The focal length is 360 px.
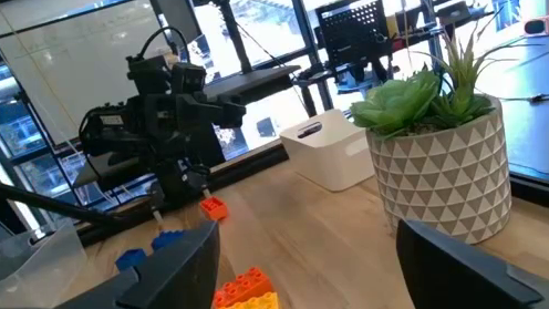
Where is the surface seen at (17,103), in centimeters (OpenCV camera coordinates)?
(-233.0, -45.9, 326.2)

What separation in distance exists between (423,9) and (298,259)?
3.020 meters

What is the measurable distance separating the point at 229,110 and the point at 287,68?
66.1 cm

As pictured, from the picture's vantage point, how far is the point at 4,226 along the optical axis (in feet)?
2.253

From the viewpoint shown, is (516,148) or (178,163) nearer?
(178,163)

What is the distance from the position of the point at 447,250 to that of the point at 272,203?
533 millimetres

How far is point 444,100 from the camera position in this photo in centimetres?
33.3

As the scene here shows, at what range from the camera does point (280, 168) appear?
753mm

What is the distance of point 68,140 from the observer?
2.769 m

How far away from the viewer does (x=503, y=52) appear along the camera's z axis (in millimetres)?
4092

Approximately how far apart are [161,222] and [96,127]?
0.240 meters

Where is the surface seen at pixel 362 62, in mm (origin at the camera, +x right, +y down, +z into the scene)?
(597, -620, 2458)

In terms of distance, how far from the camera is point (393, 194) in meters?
0.365

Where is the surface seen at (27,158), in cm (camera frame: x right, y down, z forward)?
(-232.4, 4.4, 336.1)

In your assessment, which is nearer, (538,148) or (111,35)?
(538,148)

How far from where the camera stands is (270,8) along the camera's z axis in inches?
138.63

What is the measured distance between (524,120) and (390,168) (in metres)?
2.879

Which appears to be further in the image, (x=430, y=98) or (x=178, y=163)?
(x=178, y=163)

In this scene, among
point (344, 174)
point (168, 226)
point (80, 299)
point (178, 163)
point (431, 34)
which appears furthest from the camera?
point (431, 34)

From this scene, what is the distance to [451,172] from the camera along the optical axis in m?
0.323

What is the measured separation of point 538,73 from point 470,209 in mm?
3871

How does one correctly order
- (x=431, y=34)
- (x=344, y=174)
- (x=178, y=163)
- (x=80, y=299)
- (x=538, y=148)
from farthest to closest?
(x=431, y=34) > (x=538, y=148) > (x=178, y=163) > (x=344, y=174) > (x=80, y=299)

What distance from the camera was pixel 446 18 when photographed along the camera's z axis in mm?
3000
